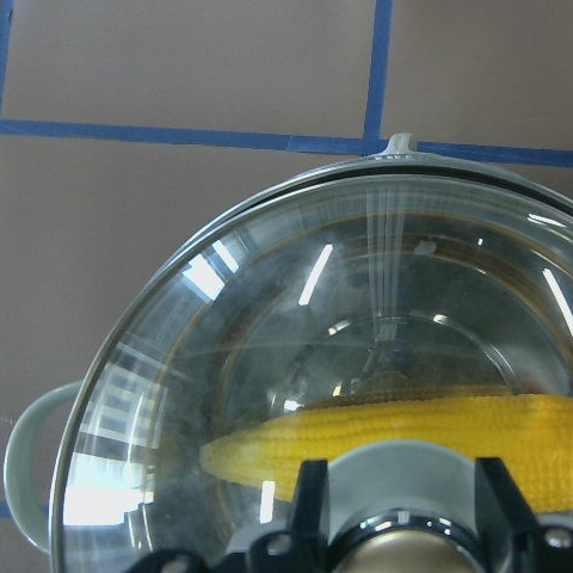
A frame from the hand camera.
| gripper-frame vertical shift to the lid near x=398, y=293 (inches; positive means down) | -1.8 |
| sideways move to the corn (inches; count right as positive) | +2.6 |
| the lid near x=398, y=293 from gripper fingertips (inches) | 5.0 |
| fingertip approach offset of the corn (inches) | 2.7 |
